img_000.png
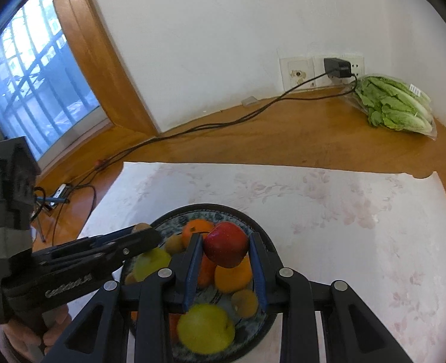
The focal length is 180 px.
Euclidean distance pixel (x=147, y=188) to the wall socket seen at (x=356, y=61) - 593 mm
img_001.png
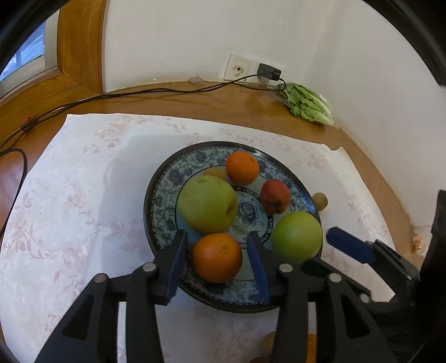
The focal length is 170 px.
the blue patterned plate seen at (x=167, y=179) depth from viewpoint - 152 mm
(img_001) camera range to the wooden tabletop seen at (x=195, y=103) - 304 mm
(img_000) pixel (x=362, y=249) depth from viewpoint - 134 mm
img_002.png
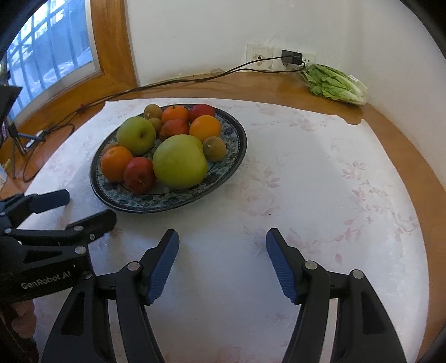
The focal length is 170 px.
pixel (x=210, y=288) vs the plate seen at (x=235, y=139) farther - The plate seen at (x=235, y=139)
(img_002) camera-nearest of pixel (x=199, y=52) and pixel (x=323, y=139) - Pixel (x=323, y=139)
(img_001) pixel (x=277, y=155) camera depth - 245 mm
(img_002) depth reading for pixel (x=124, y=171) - 129 mm
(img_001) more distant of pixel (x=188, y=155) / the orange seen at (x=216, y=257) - Pixel (x=188, y=155)
